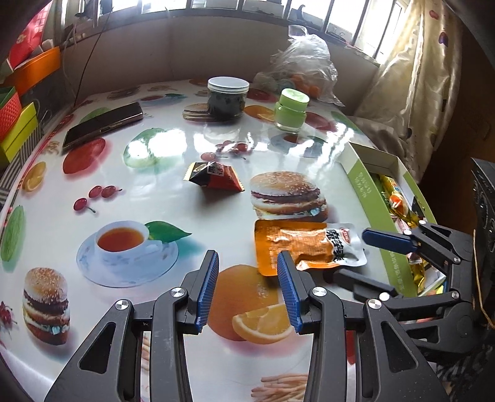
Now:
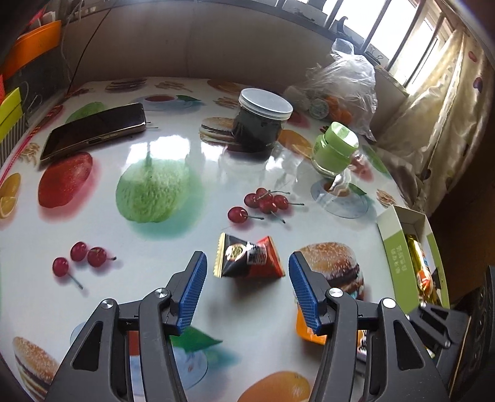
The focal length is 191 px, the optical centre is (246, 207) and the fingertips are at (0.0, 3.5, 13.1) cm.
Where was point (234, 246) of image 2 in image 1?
[200, 165]
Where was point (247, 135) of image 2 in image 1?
[217, 111]
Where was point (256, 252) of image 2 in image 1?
[214, 166]
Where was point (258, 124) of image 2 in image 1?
[224, 101]
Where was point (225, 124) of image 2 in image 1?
[202, 107]
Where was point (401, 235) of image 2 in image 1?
[360, 164]
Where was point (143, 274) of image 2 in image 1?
[139, 195]
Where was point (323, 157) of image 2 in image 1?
[281, 117]
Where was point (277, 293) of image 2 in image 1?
[237, 202]
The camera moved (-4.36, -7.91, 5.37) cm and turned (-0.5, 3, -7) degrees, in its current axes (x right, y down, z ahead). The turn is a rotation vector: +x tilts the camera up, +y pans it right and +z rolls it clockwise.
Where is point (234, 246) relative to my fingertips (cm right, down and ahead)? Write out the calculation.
In image 1: (200, 165)
Lens distortion: small
Without the rotation = (200, 165) rotated by (0.5, -3, 7) degrees = (195, 157)
Parallax in y = 157 - 246 = -89 px
Pixels from centre = 157 - 207 = -50 px
Depth = (focal length * move down - pixels from centre * move ahead) / parallax = (191 * (-7.91) - (-50) * 5.37) / (-89) = (-1510.81 - (-268.5)) / (-89) = -1242.31 / (-89) = 14.0 cm
Right of the camera = (x - centre x) * depth / focal length = (234 - 246) * 14.0 / 191 = -0.9 cm
Down from the camera = (y - centre y) * depth / focal length = (246 - 207) * 14.0 / 191 = 2.9 cm
From the fingertips = (right, down, depth) - fingertips = (-0.9, 2.9, 14.0) - (0.0, 3.5, 13.1) = (-0.9, -0.6, 0.9) cm
If I closed now, would that point be between the fingertips? maybe
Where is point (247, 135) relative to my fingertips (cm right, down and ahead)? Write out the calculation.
In image 1: (217, 111)
Lens distortion: too large to triangulate
Depth ≈ 23.0 cm
Right of the camera ≈ 0.1 cm
Down from the camera ≈ -9.1 cm
From the fingertips = (right, down, depth) - fingertips = (0.1, -9.1, 23.0) - (0.0, 3.5, 13.1) = (0.1, -12.6, 9.9) cm
If I closed now, would that point be between the fingertips? no
